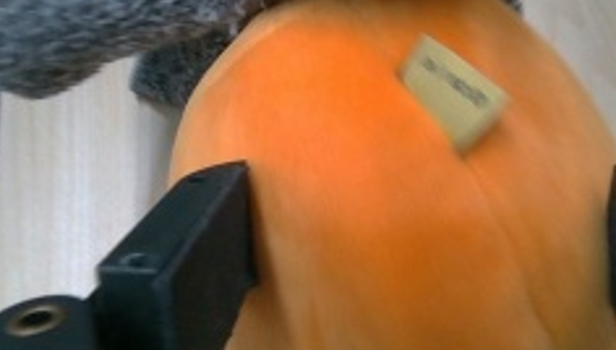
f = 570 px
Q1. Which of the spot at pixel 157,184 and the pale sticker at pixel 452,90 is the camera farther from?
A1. the spot at pixel 157,184

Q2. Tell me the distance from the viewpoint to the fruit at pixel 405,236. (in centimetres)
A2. 8.1 cm

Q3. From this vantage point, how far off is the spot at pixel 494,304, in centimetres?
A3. 8.0 cm

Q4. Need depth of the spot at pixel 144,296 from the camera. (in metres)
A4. 0.064 m

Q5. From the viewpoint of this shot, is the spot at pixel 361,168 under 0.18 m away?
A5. yes

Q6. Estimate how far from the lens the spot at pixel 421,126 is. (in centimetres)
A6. 8.6 cm

